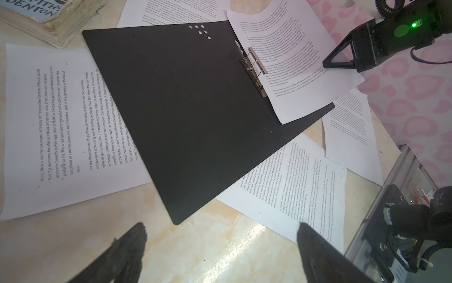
Question: In the camera on the hand, the metal spine clip near 248,66 is how much up or down from the gripper center line, in cm?
Answer: Up by 6.9 cm

Question: Tell me whether the jaws would still fall short of the folder near 204,127 once pushed 50 cm along their axis. Answer yes or no.
Answer: No

Question: fingertips to the sheet near 73,159 under 40 cm? Answer yes or no.
Answer: Yes

Question: Operator check: the folder near 204,127 left or right of TCP?
Answer: Left

Question: What is the depth gap between the gripper fingertips and the metal spine clip near 248,66, along the approach direction only, in cm?
Answer: 32.3 cm

Question: What's the horizontal offset of the metal spine clip near 248,66 from the tool tip in this view, in cm?
Answer: Right by 6.7 cm

